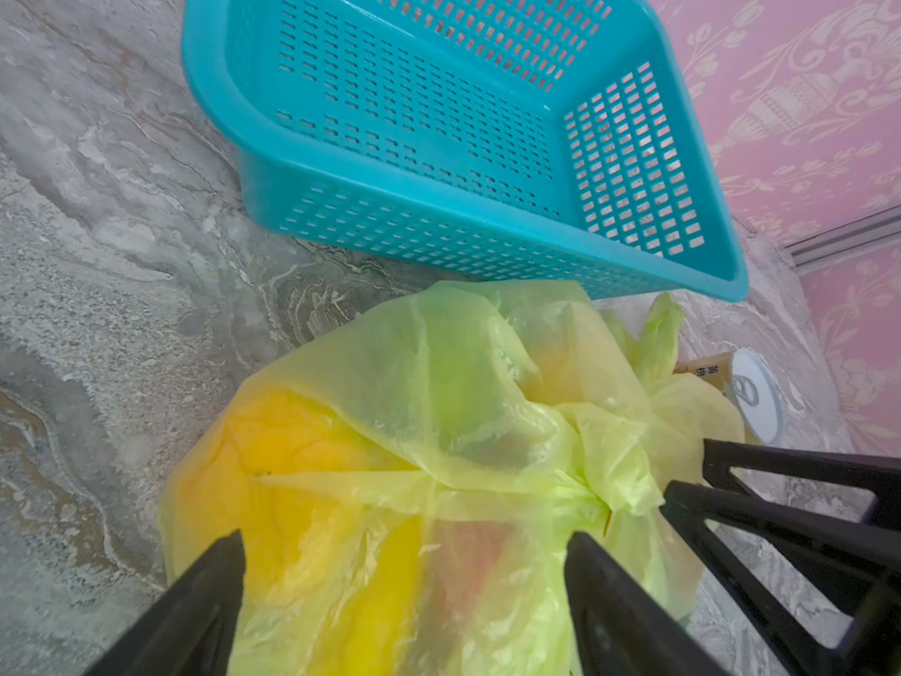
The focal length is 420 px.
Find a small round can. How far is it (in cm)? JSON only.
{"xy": [738, 372], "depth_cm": 34.1}
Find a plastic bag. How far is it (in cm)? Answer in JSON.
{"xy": [478, 425], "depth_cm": 16.3}
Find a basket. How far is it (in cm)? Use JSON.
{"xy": [449, 100], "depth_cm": 34.8}
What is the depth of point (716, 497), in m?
0.16
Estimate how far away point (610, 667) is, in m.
0.07
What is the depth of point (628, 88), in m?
0.37
